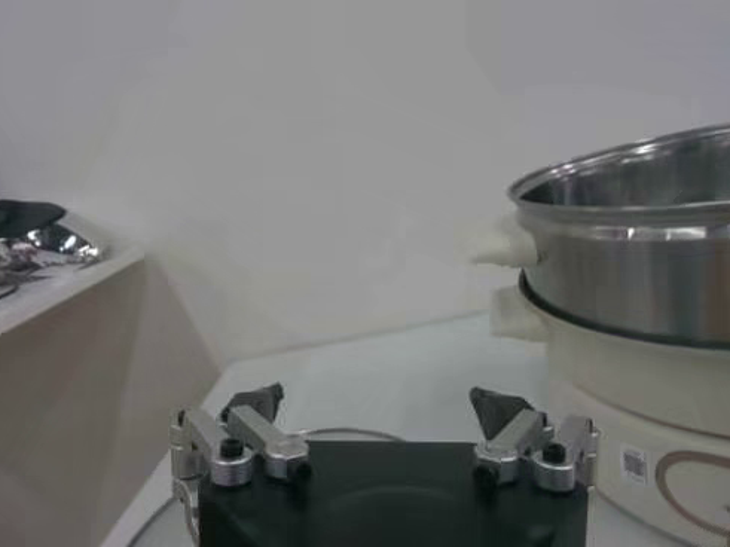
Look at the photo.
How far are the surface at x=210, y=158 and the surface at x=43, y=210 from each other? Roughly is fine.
Somewhere around 23 centimetres.
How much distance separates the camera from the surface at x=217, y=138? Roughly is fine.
Close to 68 centimetres.
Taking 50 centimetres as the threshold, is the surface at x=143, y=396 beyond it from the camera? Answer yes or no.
Yes
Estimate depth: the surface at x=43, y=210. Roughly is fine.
Somewhere near 65 centimetres.
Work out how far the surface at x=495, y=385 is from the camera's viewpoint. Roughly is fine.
About 54 centimetres.
